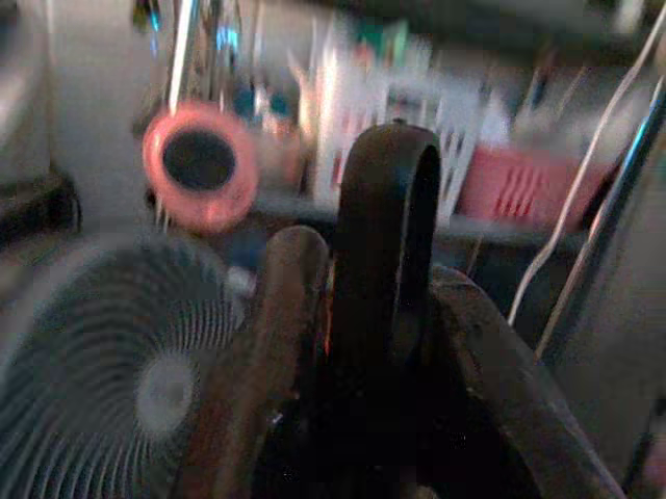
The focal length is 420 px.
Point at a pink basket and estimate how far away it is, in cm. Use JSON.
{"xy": [512, 186], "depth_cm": 67.6}
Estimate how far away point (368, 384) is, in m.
0.065
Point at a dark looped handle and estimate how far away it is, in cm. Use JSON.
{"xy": [387, 217], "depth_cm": 6.3}
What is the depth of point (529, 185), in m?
0.684
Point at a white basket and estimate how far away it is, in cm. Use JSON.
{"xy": [359, 99], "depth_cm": 52.4}
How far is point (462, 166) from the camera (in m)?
0.604
